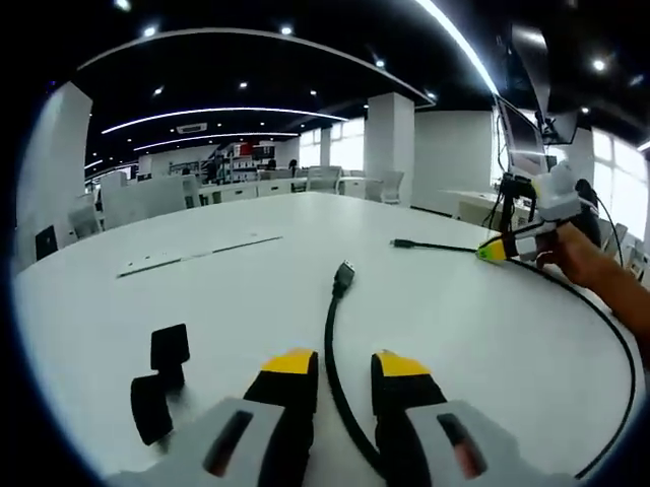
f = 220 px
The camera sees pixel (251, 253) at a depth of 29.3 cm.
The camera sees pixel (217, 266) at a depth of 24.8 cm.
The camera sees pixel (353, 325) at a depth of 15.8 cm.
The camera sees pixel (365, 289) at a depth of 20.8 cm.
The camera sees pixel (375, 267) at a depth of 25.5 cm.
